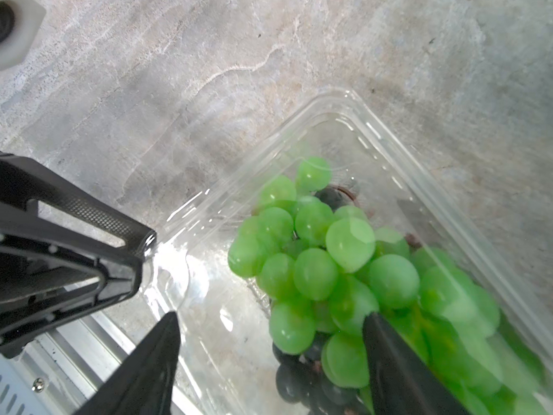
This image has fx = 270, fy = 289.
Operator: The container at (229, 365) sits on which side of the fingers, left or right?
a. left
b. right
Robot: a
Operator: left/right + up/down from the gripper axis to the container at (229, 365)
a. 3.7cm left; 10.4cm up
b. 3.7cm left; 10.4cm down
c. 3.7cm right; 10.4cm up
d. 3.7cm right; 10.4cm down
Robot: b
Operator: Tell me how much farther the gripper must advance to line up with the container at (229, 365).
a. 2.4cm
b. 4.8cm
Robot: b
